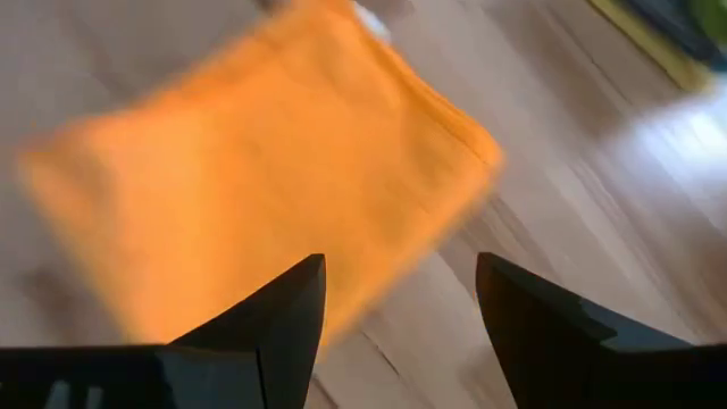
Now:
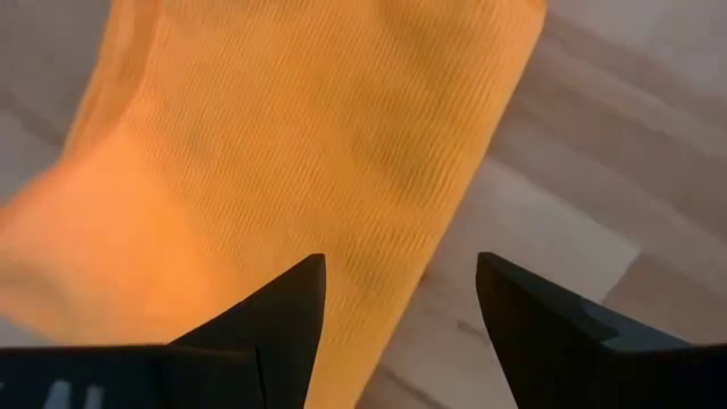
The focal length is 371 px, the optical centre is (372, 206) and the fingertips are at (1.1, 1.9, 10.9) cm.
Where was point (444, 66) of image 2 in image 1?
[434, 180]
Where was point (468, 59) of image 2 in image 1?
[446, 181]
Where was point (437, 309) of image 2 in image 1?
[364, 334]
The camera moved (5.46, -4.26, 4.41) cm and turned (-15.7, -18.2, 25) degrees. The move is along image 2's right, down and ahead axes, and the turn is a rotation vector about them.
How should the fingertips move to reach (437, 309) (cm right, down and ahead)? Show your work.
Same point in image 1: (364, 334)
Lens distortion: small
Without the rotation = (364, 334) rotated by (15.7, 18.2, -25) degrees = (514, 200)
Parallax in y = 200 − 309 = -109 px
Pixels from centre = 200 − 206 = -6 px
Depth = (focal length × move down − pixels from centre × move ahead) / parallax = (371 × (-4.26) − (-6) × 4.41) / (-109) = (-1580.46 − (-26.46)) / (-109) = -1554 / (-109) = 14.3 cm
Right of the camera = (x − centre x) × depth / focal length = (437 − 372) × 14.3 / 371 = 2.5 cm
Down from the camera = (y − centre y) × depth / focal length = (309 − 206) × 14.3 / 371 = 4.0 cm
From the fingertips = (right, down, depth) − fingertips = (2.5, 4.0, 14.3) − (1.1, 1.9, 10.9) = (1.4, 2.1, 3.4) cm
Between the fingers? no
